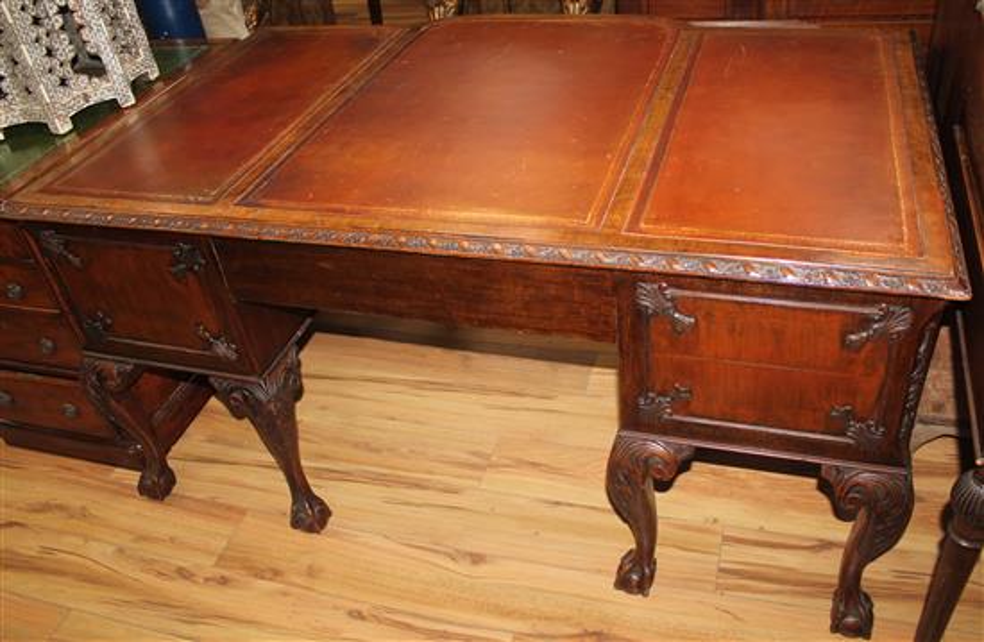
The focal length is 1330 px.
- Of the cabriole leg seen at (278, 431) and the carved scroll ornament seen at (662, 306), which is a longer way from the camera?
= cabriole leg
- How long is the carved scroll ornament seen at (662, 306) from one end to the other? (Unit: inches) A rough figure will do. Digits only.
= 4
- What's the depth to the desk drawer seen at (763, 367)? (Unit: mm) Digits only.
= 2085
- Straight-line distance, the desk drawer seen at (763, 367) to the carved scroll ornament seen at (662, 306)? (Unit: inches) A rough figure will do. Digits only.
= 7
